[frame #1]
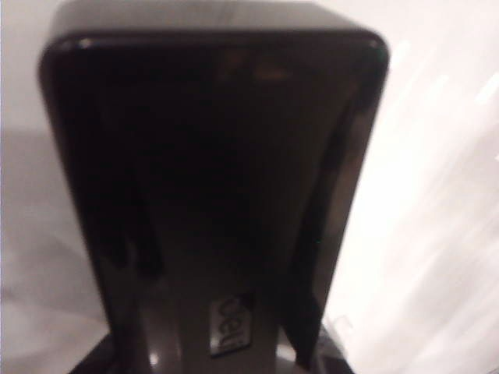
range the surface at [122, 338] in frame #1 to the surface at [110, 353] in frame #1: 1.3cm.
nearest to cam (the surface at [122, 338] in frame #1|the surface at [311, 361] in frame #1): The surface at [122, 338] in frame #1.
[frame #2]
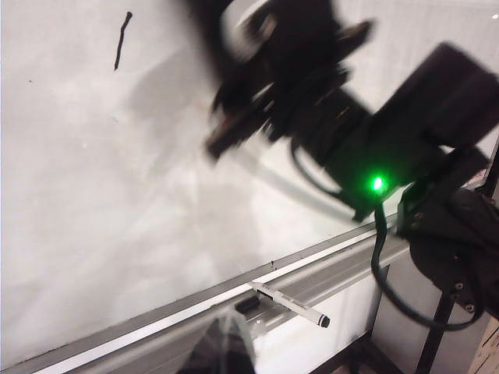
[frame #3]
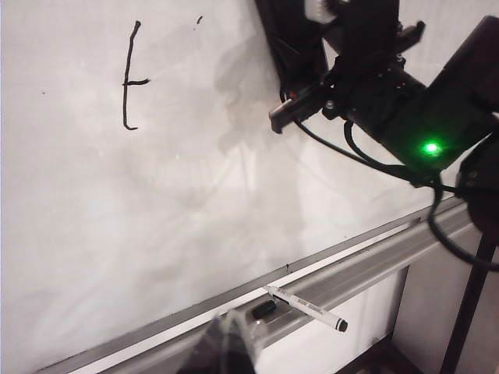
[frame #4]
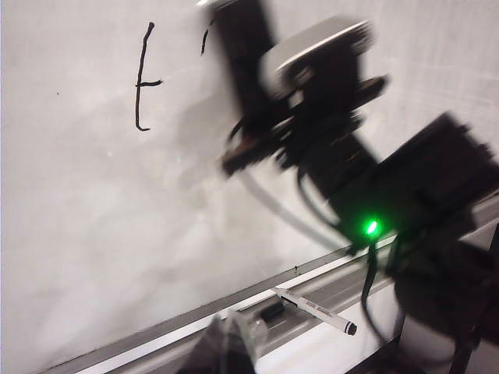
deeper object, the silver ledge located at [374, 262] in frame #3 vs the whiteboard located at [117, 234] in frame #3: The silver ledge.
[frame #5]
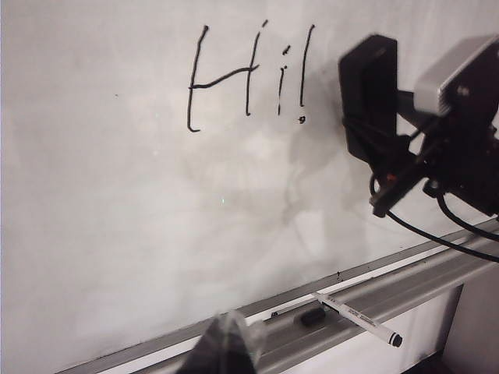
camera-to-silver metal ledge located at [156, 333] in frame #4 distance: 40.9cm.
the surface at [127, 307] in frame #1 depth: 6.6cm.
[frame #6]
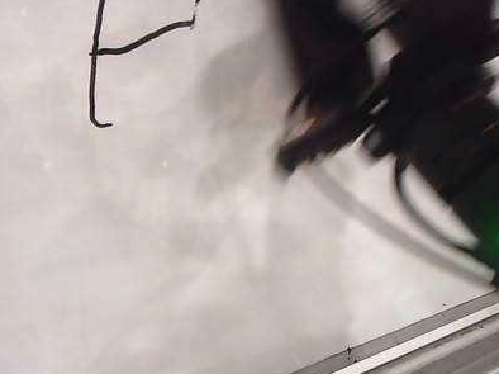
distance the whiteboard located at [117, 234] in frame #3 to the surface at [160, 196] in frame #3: 5.5cm.
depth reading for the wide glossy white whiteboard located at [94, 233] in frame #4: 33.1cm.
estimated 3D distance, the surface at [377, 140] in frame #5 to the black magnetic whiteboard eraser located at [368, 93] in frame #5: 4.5cm.
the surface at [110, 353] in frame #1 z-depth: 7.9cm.
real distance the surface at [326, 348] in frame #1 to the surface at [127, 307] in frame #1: 4.8cm.
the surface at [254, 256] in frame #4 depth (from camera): 47.1cm.
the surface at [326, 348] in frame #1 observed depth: 8.6cm.
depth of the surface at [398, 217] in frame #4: 25.6cm.
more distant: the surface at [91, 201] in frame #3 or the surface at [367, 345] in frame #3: The surface at [367, 345] in frame #3.
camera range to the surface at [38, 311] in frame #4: 32.5cm.
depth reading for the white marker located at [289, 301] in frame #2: 47.7cm.
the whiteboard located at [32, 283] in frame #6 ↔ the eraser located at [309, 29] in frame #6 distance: 21.5cm.
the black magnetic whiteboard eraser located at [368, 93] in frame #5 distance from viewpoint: 30.5cm.
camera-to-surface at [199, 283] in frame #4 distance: 43.0cm.
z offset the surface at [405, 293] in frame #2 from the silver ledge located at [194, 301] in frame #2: 88.8cm.
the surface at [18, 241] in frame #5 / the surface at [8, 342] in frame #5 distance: 10.1cm.
